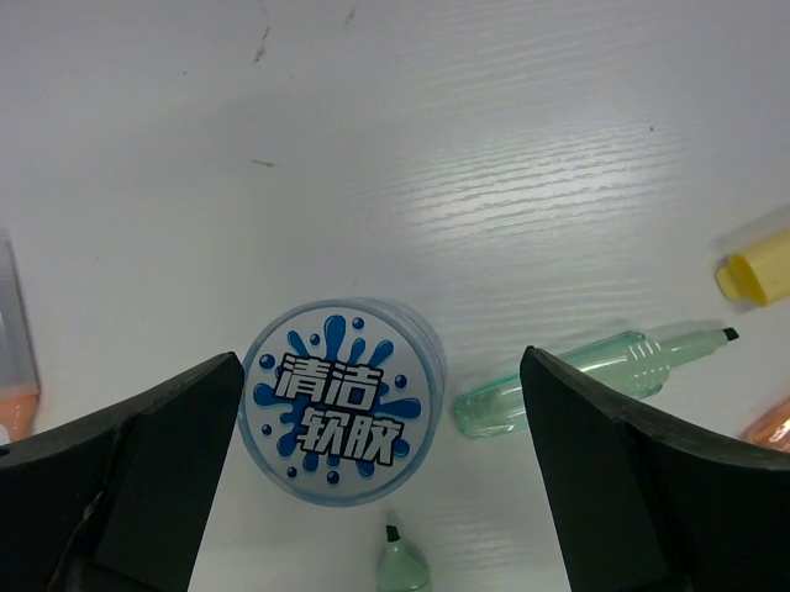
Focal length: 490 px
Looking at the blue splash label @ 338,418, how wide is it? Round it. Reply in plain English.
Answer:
Looks like 6 centimetres.
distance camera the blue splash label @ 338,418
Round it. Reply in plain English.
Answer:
About 15 centimetres.
